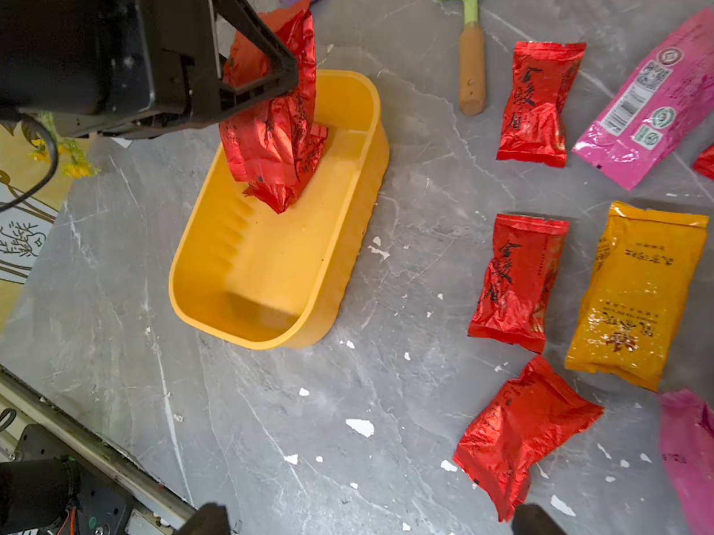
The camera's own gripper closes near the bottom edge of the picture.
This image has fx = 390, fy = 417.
> What left/right and up/down correction puts the held bag located at (277, 131) dead ahead of the jaws? Use cm. Answer in a sentence.
The end effector points straight at the held bag located at (277, 131) after shifting 5.1 centimeters left and 7.1 centimeters up.
> how far sideways is the box located at (277, 291) from the tool tip
Use cm. Answer in a sentence.
The sideways correction needed to align the end effector with the box located at (277, 291) is 8.6 centimeters left.
> How much more forward travel do the fingers need to be level with the held bag located at (277, 131)? Use cm. Answer in a sentence.
The gripper's remaining advance to be level with the held bag located at (277, 131) is 18.5 centimeters.
> How far past the fingertips, in the pointing direction, is the box located at (277, 291)? Use cm. Answer in a sentence.
Only counting the approach direction, the box located at (277, 291) is forward of the fingertip plane by 29.1 centimeters.
